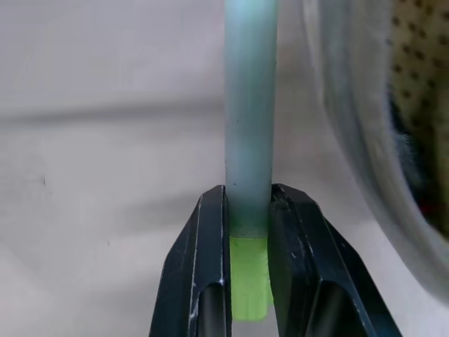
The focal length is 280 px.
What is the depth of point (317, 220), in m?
0.069
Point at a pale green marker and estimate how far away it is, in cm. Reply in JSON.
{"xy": [250, 105], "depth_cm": 7.6}
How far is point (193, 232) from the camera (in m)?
0.068
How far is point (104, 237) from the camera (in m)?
0.116
